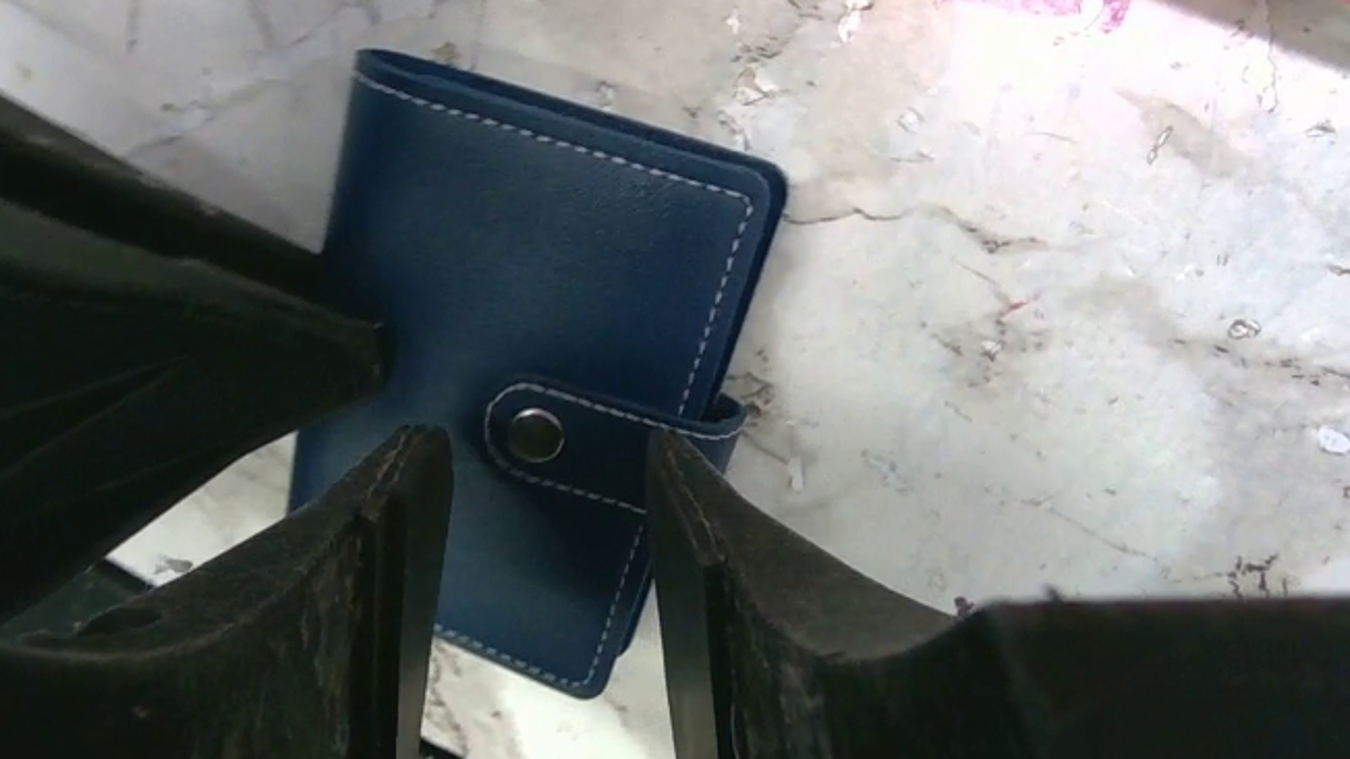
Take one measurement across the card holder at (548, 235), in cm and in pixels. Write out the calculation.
Real span ≈ 6.3 cm
Edges: (391, 356), (744, 422)
Span in pixels = sqrt((744 - 391)^2 + (422 - 356)^2) = 359 px
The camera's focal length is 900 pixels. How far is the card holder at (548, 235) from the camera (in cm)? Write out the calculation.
Depth = focal length * real span / span in pixels = 900 * 6.3 / 359 = 15.8 cm
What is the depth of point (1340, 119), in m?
0.126
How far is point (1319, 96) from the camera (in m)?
0.126
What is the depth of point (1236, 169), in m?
0.132
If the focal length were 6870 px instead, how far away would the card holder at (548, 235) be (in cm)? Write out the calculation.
Depth = focal length * real span / span in pixels = 6870 * 6.3 / 359 = 120.6 cm
